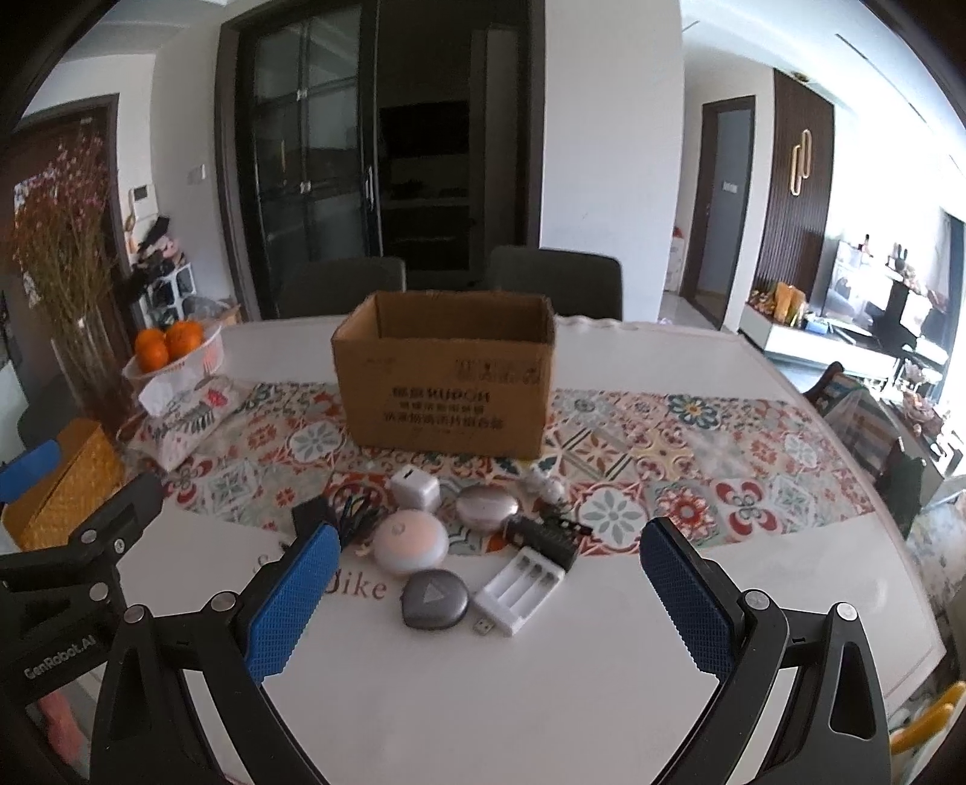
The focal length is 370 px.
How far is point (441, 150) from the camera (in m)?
2.83
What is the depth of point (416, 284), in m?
3.17
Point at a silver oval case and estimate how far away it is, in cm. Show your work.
Position in the image: (488, 508)
Opposite edges: (464, 488), (503, 524)
Apparent size = sqrt((503 - 464)^2 + (524 - 488)^2) = 53 px
Real size: about 5.4 cm
Distance = focal length * real size / apparent size = 370 * 5.4 / 53 = 37.7 cm
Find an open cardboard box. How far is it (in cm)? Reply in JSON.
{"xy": [445, 384], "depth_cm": 38.1}
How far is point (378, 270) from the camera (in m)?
0.83
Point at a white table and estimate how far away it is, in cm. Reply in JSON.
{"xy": [604, 695], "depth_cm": 22.4}
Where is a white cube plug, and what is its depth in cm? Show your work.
Position in the image: (414, 487)
Opposite edges: (389, 478), (439, 503)
Apparent size = sqrt((439 - 389)^2 + (503 - 478)^2) = 56 px
Real size: about 5.6 cm
Distance = focal length * real size / apparent size = 370 * 5.6 / 56 = 37.0 cm
